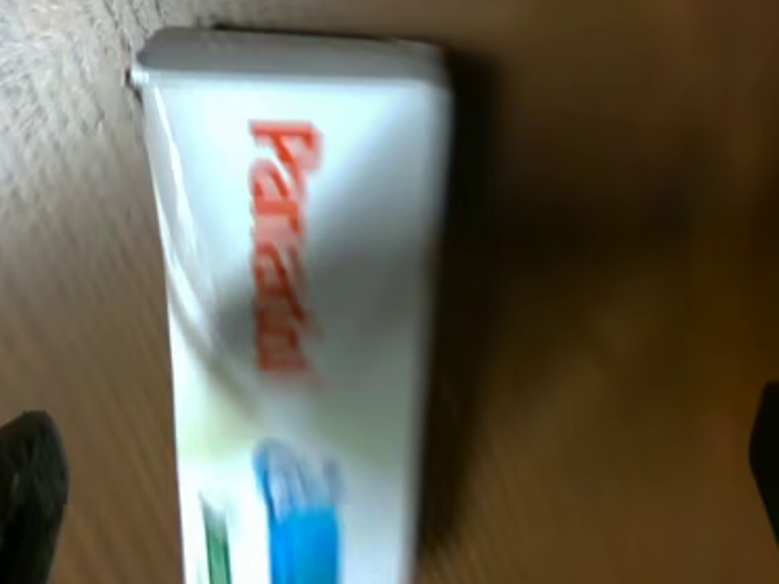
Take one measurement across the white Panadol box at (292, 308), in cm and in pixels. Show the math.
Real size ≈ 4.6 cm
Edges: (170, 308), (432, 308)
Size in the image = 432 - 170 = 262 px
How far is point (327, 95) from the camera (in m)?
0.103
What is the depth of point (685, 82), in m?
0.124
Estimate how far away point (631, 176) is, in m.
0.131
